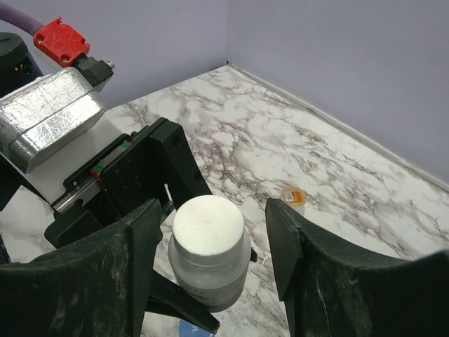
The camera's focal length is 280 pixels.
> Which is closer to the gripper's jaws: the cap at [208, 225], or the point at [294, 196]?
the cap
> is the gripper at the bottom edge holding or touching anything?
It doesn't look like it's gripping anything yet; its fingers are open on either side of a white-topped object.
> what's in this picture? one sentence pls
A white-topped bottle-like object sits between two black gripper fingers, with other black and silver hardware at the left and a marble-patterned surface behind.
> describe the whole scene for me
Two black gripper fingers come in from the bottom, on either side of a light-coloured object with a round white top. At the left is more black hardware with a silver metal block and a red connector on a cable. Behind is a white marble-patterned surface with a small clear and orange item on it, against a plain grayish-purple wall.
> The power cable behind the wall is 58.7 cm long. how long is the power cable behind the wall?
The power cable behind the wall is 58.7 cm long.
